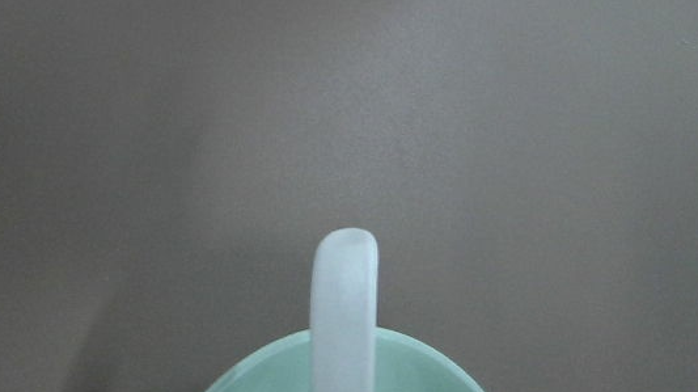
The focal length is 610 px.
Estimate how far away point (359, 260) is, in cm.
16.4
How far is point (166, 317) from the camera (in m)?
0.229
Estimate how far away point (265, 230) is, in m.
0.255
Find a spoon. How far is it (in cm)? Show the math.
Location: (347, 323)
Endpoints: (309, 327), (376, 329)
Size in the image = sqrt((376 - 309)^2 + (329 - 327)^2) = 67 px
Actual size ≈ 1.8 cm
Distance = focal length * actual size / size in the image = 610 * 1.8 / 67 = 16.4 cm
